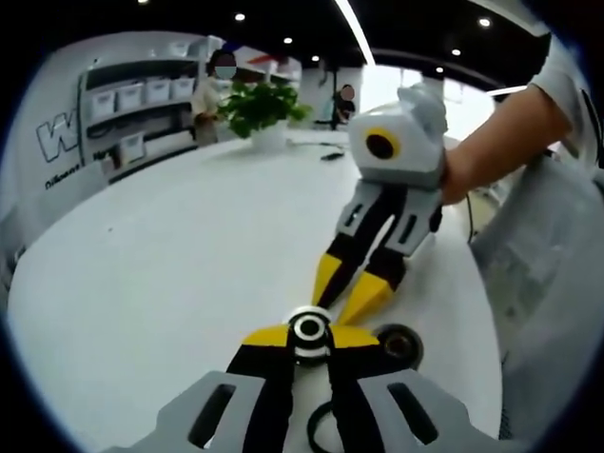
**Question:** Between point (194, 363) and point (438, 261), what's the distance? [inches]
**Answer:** About 10.5 inches, straight-line.

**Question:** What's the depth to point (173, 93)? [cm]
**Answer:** Somewhere near 146.0 centimeters.

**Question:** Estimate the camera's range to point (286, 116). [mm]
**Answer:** Estimated at 678 millimeters.

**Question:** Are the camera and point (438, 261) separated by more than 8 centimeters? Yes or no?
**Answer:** yes

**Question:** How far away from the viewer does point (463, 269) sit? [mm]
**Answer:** Point (463, 269) sits about 184 millimeters away.

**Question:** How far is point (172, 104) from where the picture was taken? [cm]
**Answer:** I'd say 151.3 centimeters.

